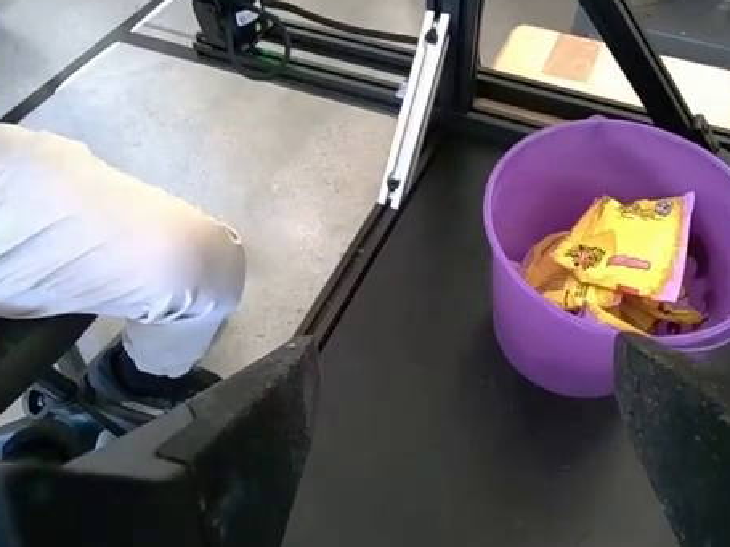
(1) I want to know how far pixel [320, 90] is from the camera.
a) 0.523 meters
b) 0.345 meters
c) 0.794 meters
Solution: a
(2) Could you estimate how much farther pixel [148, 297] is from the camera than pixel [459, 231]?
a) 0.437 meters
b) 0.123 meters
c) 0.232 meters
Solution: c
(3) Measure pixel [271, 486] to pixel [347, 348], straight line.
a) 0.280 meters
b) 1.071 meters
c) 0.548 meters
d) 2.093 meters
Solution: a
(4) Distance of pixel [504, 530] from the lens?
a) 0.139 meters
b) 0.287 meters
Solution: b
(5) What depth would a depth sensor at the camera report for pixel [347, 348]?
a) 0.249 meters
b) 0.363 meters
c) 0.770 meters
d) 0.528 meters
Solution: b
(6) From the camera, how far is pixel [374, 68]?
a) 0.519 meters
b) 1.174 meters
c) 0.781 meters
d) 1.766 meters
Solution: a
